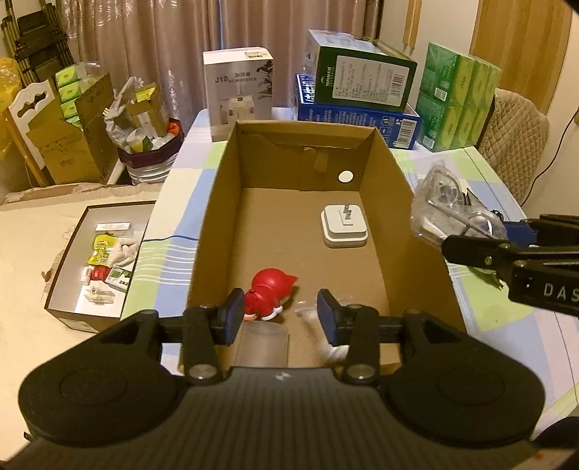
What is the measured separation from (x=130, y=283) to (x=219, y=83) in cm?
38.8

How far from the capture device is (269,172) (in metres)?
0.428

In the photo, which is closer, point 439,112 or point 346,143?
point 346,143

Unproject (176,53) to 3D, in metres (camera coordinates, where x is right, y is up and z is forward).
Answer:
(-0.590, 0.980, 1.187)

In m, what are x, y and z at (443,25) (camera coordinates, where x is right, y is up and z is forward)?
(0.538, 0.680, 0.582)

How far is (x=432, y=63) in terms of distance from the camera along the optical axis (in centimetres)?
46.0

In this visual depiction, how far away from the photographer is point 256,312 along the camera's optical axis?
10.80 inches

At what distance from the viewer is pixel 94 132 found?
32.66 inches

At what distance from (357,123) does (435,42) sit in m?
0.584

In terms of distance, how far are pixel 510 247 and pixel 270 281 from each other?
0.758 feet

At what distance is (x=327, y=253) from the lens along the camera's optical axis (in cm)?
36.9

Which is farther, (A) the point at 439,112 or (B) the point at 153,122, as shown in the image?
(B) the point at 153,122

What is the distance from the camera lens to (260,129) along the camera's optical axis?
1.212 feet

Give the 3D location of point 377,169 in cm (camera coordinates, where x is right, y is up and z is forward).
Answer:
(13.7, 8.6, 36.5)

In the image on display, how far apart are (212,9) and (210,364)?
1.511 m

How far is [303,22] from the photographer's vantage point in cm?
112.8

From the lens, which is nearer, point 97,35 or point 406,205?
point 406,205

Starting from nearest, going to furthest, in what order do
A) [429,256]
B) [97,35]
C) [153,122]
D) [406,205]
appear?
[429,256]
[406,205]
[153,122]
[97,35]

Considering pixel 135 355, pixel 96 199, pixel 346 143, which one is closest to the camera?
pixel 135 355

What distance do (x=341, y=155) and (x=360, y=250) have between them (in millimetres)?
148

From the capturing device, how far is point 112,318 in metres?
0.430

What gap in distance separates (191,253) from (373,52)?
478mm

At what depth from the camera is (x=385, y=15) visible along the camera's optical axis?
3.197 feet
